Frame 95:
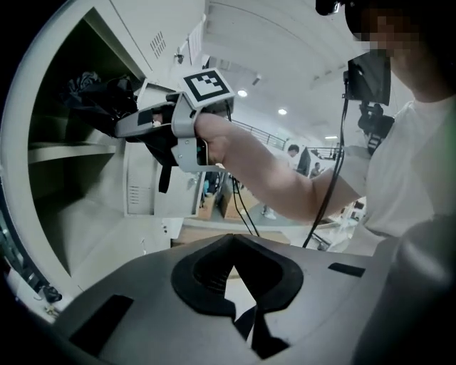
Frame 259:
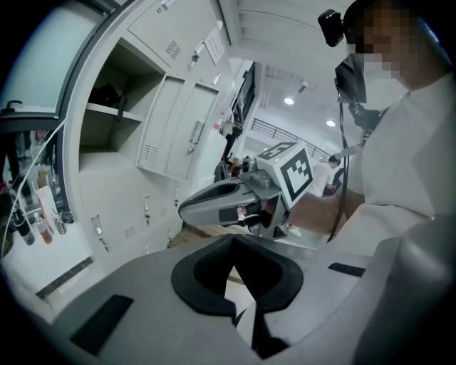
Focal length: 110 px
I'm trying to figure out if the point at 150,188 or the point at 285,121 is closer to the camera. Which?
point at 150,188
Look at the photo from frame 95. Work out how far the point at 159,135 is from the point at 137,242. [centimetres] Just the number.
46.2
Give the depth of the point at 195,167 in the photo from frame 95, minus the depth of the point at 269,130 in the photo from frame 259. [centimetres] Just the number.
-548.8
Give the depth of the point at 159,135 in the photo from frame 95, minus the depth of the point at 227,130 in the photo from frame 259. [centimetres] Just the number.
-164.4
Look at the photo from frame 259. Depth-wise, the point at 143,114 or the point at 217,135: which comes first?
point at 143,114
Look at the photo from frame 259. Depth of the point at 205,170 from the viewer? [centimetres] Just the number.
115.5
